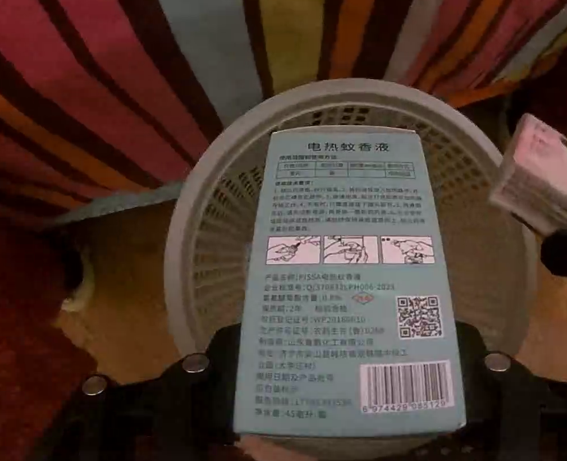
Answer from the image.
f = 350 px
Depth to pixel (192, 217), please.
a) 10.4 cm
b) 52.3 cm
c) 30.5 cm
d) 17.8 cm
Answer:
d)
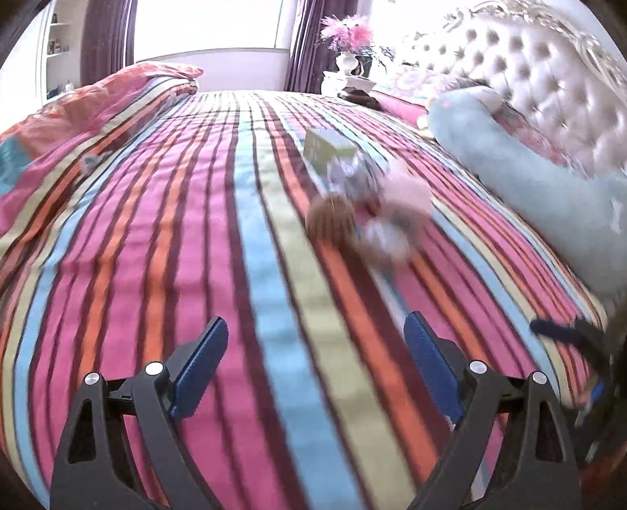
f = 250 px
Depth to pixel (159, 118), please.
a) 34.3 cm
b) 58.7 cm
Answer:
b)
